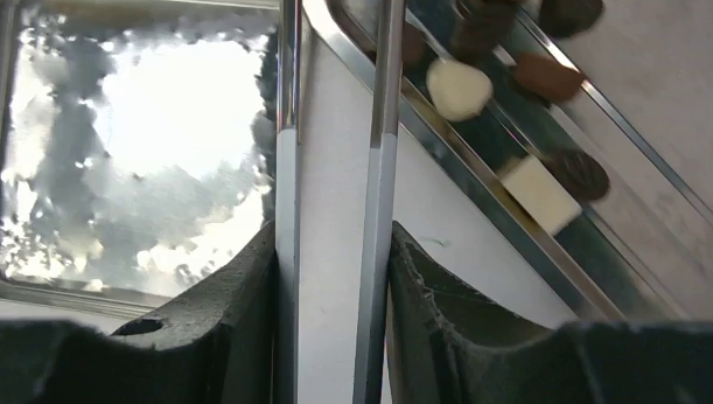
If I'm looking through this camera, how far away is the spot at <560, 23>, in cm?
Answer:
The range from the camera to the spot at <560, 23> is 25.3cm.
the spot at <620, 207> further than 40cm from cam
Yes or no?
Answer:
No
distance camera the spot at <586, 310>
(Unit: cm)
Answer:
From the lens, the spot at <586, 310> is about 26.5cm away.
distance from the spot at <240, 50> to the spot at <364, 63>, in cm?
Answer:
The spot at <240, 50> and the spot at <364, 63> are 6.9cm apart.
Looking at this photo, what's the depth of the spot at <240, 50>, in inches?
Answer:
From where the picture was taken, the spot at <240, 50> is about 10.7in away.
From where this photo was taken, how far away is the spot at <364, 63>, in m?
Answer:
The spot at <364, 63> sits 0.262m from the camera.
